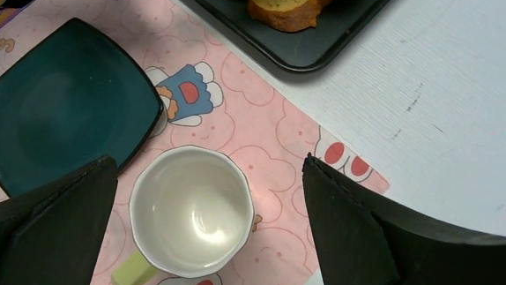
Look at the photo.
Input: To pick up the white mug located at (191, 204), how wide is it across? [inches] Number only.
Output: 3.1
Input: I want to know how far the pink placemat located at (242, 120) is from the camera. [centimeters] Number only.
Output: 35.1
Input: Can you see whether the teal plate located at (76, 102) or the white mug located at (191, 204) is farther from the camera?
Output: teal plate
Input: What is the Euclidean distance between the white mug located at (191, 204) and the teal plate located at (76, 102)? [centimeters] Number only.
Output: 17.0
